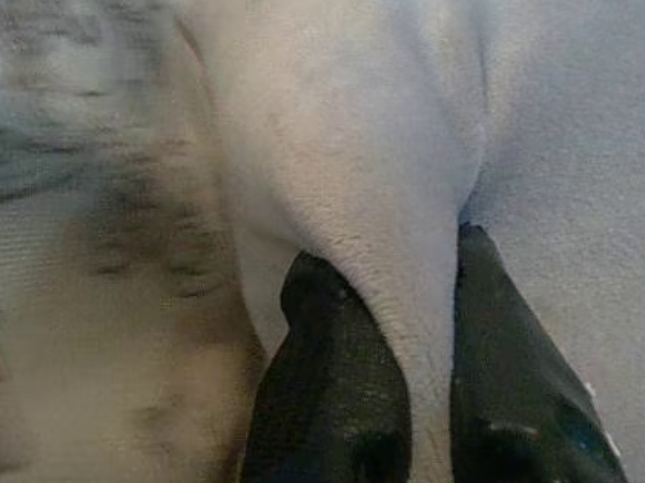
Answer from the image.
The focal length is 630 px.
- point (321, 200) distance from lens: 2.8 inches
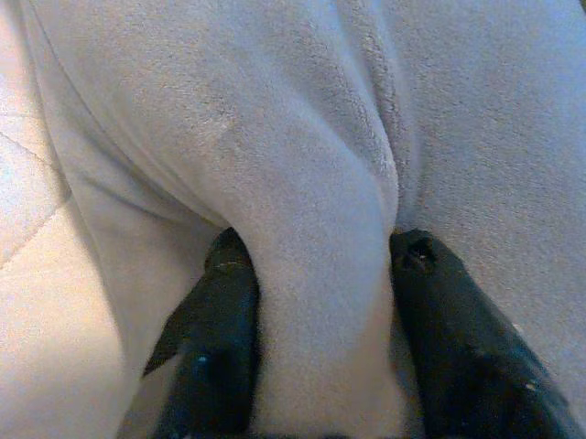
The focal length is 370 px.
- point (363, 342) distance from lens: 2.6 inches
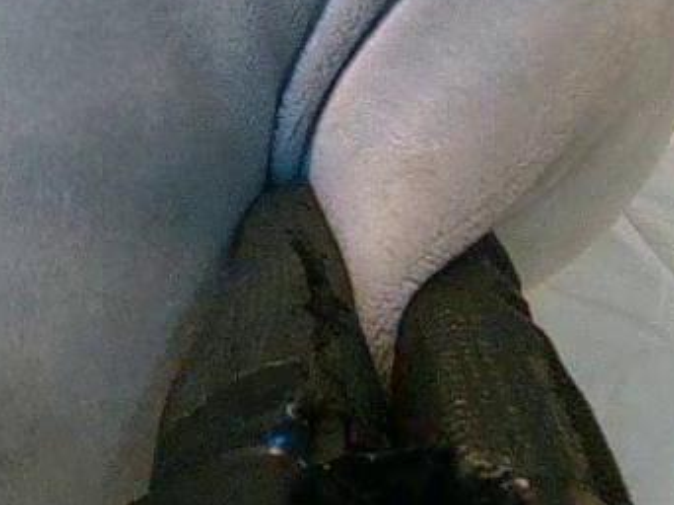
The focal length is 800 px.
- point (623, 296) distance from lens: 12.1 inches
